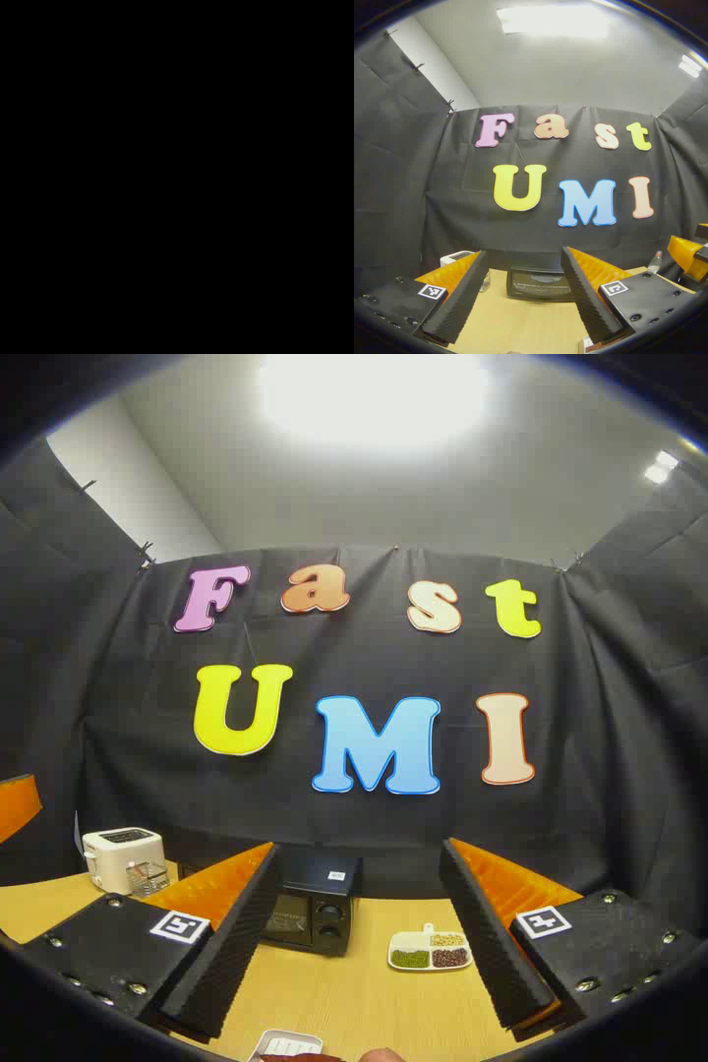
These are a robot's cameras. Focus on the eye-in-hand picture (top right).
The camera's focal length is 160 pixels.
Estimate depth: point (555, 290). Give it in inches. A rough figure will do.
18 in
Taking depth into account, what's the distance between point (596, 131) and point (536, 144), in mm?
501 mm
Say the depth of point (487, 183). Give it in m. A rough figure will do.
1.02 m
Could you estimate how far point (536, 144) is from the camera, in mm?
1127 mm
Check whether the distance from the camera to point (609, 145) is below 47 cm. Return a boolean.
false
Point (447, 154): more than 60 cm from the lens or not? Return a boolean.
true
